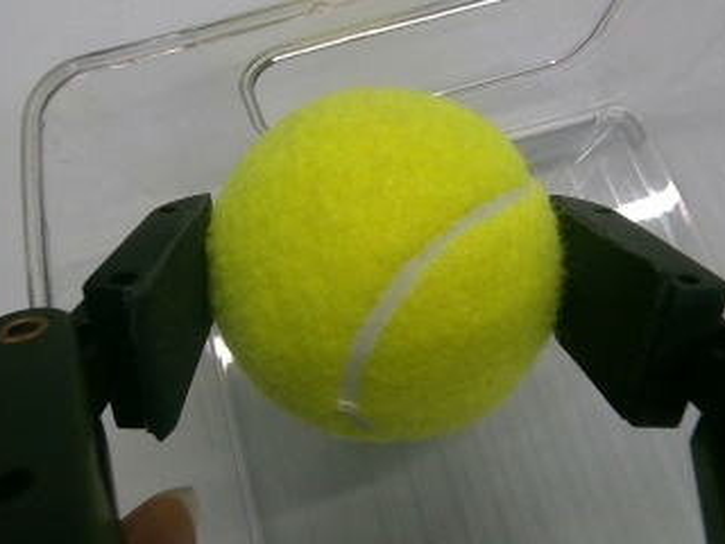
how far apart the point at [438, 35] and the yellow tennis ball at [386, 264]
Tell me briefly.
Answer: About 5.4 inches, straight-line.
When you look at this picture and think about how far things are from the camera, which would you say is nearer, the point at [717, 209] or the yellow tennis ball at [386, 264]? Tell me briefly.
Answer: The nearer one is the yellow tennis ball at [386, 264].
what is distance of the point at [676, 402] to the camera
Tell me briefly.
Answer: 3.0 inches, roughly.
closer one? the point at [195, 377] / the point at [202, 148]
Tell me briefly.
Answer: Pretty sure it's the point at [195, 377].
From the camera, how far is the point at [161, 103]? Tell me briefly.
Answer: 6.7 inches, roughly.
